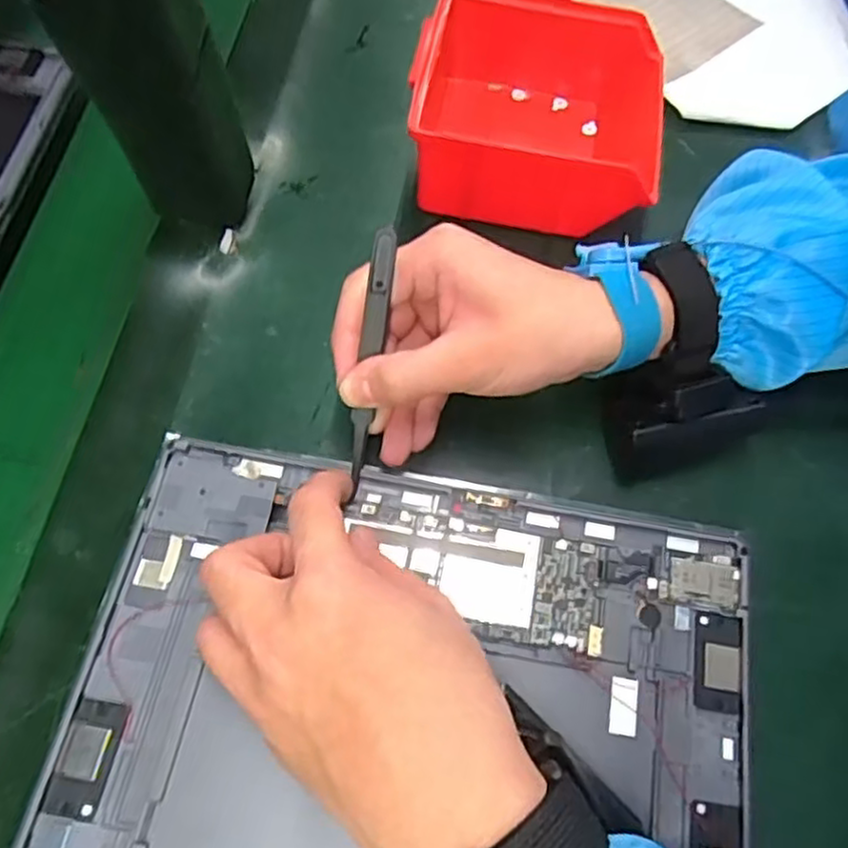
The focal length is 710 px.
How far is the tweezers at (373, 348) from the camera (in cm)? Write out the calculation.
Edge pixels: (387, 228), (355, 496)
Real size across the view ≈ 11.2 cm
Size in pixels = √((387 - 355)² + (496 - 228)²) = 270 px
Distance = focal length · real size / size in pixels = 710 · 11.2 / 270 = 29.5 cm
